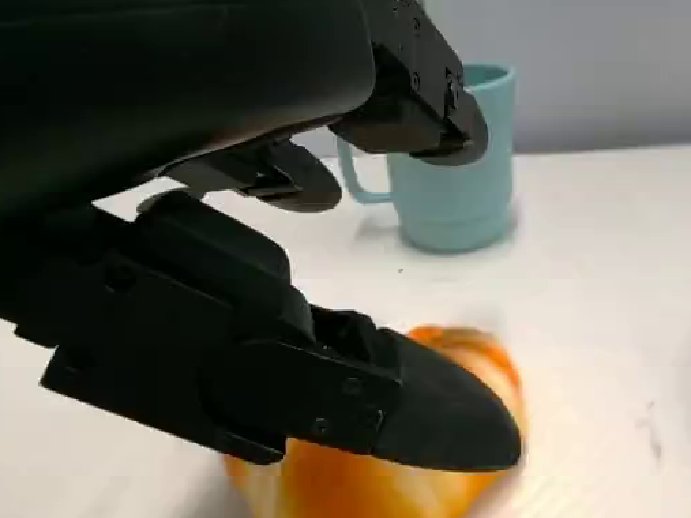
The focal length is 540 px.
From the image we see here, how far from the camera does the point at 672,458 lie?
175mm

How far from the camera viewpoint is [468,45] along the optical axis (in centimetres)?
42.7

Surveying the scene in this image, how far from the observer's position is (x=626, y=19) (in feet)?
1.225

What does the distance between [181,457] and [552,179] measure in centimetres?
29.8

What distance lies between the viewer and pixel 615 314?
241 mm

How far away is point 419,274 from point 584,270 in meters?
0.088

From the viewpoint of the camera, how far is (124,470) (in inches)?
8.69

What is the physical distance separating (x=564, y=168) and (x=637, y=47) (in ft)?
0.354

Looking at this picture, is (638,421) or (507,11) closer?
(638,421)

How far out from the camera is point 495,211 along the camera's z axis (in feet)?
0.993

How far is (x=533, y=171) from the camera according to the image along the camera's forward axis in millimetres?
395

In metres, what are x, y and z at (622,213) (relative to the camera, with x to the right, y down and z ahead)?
(0.170, -0.028, 0.317)

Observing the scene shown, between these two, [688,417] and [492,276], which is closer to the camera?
[688,417]

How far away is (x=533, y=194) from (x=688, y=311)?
15.0cm

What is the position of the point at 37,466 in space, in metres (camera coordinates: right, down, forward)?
(-0.127, 0.086, 0.233)

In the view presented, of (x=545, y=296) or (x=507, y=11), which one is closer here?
(x=545, y=296)

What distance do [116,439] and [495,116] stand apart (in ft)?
0.772

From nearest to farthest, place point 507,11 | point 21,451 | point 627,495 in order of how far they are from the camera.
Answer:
point 627,495
point 21,451
point 507,11

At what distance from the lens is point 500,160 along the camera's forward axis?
289 mm

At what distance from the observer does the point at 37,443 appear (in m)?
0.245

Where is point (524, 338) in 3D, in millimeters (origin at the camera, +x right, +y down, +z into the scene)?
(81, 36, 240)

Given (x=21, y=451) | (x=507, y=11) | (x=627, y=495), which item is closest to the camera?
(x=627, y=495)

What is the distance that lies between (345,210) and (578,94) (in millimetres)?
215
